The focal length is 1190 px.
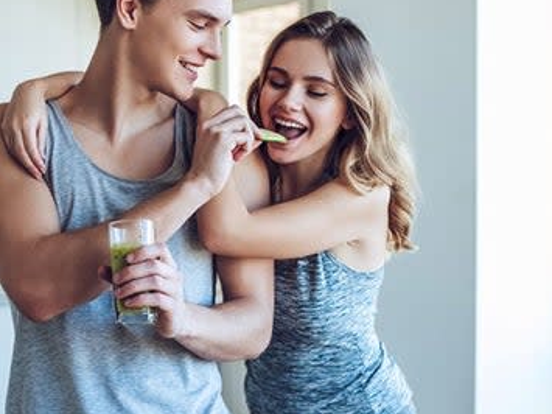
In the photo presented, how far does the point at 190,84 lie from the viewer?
1846mm

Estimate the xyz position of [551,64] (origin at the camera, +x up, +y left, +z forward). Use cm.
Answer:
(42, -82, 370)

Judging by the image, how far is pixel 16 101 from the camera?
6.11 feet

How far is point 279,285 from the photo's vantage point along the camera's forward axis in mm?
2271

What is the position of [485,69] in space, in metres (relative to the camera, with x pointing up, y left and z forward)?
(0.40, -0.61, 3.61)

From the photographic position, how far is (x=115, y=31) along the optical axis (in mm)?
1868

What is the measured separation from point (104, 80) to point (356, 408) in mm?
842

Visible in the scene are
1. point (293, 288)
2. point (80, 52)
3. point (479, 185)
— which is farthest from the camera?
point (80, 52)

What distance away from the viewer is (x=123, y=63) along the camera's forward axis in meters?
1.87

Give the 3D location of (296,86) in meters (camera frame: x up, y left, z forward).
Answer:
(0.23, -0.04, 2.29)

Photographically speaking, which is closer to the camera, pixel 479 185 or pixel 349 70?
pixel 349 70

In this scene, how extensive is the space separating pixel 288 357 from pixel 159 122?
0.59 metres

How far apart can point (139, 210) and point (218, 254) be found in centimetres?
22

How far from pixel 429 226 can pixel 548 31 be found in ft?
2.21

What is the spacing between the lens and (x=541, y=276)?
370 centimetres

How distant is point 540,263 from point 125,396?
2205 millimetres

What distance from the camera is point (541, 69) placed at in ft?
12.1

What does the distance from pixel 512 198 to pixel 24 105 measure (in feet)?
6.96

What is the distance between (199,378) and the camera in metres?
1.83

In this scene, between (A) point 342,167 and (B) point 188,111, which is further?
(A) point 342,167

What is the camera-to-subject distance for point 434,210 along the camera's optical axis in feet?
12.2

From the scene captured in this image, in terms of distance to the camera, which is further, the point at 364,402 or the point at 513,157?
the point at 513,157

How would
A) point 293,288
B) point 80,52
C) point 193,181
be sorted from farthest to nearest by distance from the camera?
point 80,52, point 293,288, point 193,181
